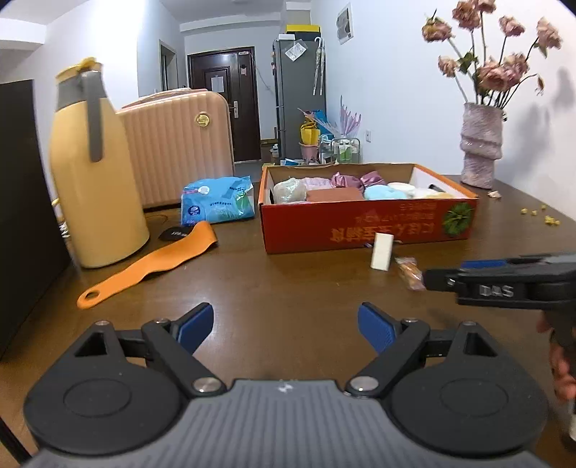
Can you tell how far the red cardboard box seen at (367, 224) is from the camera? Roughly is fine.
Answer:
0.34 meters
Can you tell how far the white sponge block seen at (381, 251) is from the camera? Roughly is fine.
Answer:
0.31 meters
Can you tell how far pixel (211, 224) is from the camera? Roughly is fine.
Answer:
0.45 meters
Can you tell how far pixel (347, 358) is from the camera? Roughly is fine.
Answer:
0.20 meters
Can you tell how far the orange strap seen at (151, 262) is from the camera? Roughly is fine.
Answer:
0.34 meters
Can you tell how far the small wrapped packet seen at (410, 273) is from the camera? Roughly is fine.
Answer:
0.28 meters
